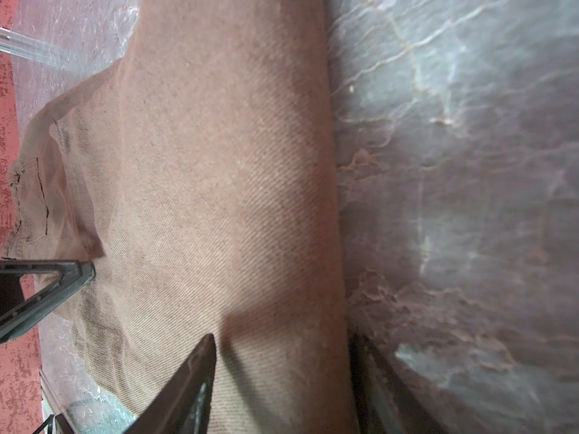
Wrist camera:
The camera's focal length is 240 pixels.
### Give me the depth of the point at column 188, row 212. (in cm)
Close to 9.9 centimeters.

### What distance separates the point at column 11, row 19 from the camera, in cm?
The depth is 48.5 centimeters.

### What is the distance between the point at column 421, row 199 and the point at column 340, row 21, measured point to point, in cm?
About 6.7 centimeters.

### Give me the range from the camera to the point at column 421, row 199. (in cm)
8.2 centimeters from the camera.

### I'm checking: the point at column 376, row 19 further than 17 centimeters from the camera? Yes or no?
No

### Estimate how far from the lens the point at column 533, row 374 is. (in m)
I'd say 0.070 meters.

